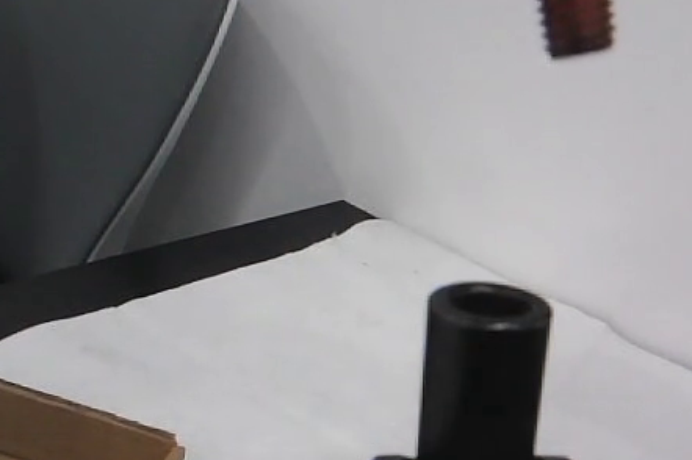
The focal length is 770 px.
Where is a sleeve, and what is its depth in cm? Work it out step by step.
Pixel: (484, 406)
Endpoints: (422, 404), (537, 415)
Size in pixels = √((537 - 422)² + (415 - 404)²) = 116 px
Actual size ≈ 1.7 cm
Depth = focal length · actual size / size in pixels = 770 · 1.7 / 116 = 11.3 cm
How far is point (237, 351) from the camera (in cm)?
56.7
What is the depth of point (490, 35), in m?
0.739
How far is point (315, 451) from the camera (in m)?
0.497
